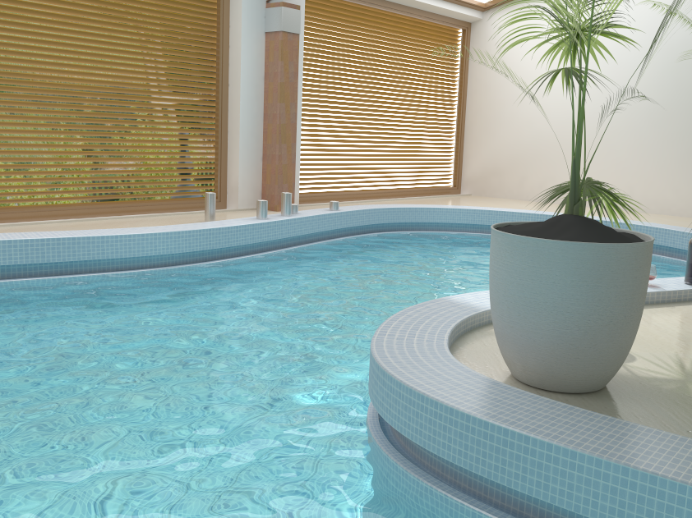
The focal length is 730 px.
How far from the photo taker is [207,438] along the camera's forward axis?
9.97 feet

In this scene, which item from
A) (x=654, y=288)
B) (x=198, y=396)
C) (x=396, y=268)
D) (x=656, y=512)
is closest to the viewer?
(x=656, y=512)

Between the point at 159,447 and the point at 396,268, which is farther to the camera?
the point at 396,268

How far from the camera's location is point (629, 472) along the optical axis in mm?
2153

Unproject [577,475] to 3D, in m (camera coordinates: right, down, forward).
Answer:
(0.72, 0.67, 2.26)

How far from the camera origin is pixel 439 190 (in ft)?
41.3

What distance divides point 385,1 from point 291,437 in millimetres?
9057

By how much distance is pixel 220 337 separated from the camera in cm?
448

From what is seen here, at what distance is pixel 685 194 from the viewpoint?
10.5m

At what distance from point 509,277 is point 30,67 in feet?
20.3

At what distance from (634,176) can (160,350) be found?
29.2 ft

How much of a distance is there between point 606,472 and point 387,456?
0.97 meters

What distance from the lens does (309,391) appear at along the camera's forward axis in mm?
3628

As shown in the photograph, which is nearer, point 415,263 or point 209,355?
point 209,355

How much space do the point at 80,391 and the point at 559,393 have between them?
2198 mm

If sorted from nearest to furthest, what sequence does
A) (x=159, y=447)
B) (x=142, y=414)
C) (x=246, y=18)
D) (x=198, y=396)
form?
(x=159, y=447) < (x=142, y=414) < (x=198, y=396) < (x=246, y=18)

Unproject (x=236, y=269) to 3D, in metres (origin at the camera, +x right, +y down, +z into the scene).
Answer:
(-0.99, 0.10, 6.64)

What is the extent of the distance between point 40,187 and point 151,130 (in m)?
1.47

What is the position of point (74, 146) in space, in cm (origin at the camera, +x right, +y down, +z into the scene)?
(-291, -121, 784)

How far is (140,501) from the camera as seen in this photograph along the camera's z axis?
252cm

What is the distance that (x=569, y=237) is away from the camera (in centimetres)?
286

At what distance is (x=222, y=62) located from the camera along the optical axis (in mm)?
8804

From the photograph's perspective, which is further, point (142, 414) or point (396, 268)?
point (396, 268)
